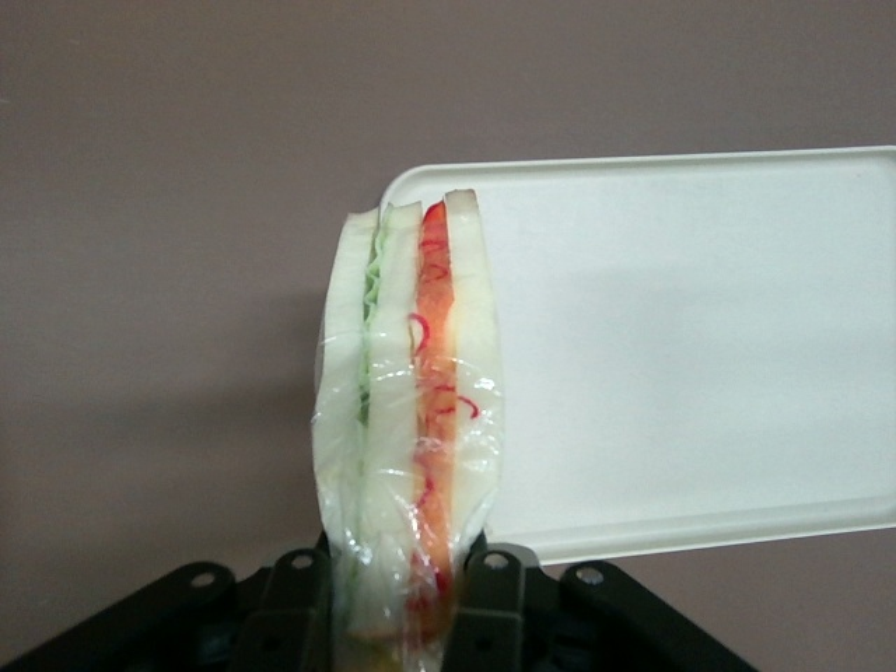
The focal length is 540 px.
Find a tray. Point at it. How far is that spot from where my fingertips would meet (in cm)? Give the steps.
Where the fingertips would meet: pixel (411, 517), depth ≈ 16.3 cm
Tray: pixel (697, 304), depth ≈ 37.1 cm
Forward = object depth - fingertip depth = 37.1 - 16.3 = 20.8 cm
Right of the fingertips ≈ 18.1 cm
Down from the fingertips ≈ -7.9 cm
Distance = √(forward² + right² + down²) = √(20.8² + 18.1² + (-7.9)²) = 28.7 cm
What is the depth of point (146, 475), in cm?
34.9
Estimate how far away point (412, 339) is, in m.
0.149
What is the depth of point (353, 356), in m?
0.150
